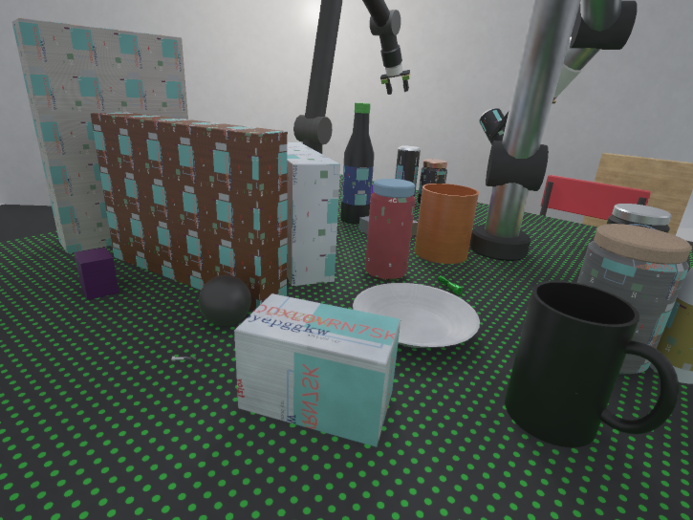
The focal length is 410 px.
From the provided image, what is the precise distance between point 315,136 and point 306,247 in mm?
488

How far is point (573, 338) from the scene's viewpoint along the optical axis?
0.980 ft

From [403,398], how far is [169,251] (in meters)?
0.360

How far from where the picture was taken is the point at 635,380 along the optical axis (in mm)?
416

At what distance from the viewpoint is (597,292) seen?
34.4 cm

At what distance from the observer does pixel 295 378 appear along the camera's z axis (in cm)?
31.6

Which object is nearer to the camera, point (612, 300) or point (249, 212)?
point (612, 300)

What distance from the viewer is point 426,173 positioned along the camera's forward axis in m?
0.963

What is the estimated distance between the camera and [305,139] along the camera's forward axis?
3.199 feet

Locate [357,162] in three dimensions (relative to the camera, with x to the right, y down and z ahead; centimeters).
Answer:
(1.9, -18.7, 78.6)

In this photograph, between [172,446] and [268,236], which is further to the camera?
[268,236]

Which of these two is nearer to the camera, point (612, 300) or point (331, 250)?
point (612, 300)

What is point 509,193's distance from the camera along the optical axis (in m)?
0.670

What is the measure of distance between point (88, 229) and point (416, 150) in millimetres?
680

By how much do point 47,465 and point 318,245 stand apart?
1.167 ft

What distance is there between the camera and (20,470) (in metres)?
0.281

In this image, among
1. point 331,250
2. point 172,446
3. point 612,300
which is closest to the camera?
point 172,446

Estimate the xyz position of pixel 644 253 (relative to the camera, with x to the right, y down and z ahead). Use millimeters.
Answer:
(269, -6, 375)

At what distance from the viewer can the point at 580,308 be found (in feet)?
1.168

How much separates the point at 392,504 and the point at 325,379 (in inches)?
3.62

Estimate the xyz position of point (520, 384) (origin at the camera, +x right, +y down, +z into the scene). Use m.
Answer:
(0.143, 0.103, 0.343)

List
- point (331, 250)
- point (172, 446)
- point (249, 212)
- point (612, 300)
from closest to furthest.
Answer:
point (172, 446), point (612, 300), point (249, 212), point (331, 250)

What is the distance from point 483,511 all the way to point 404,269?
1.164ft
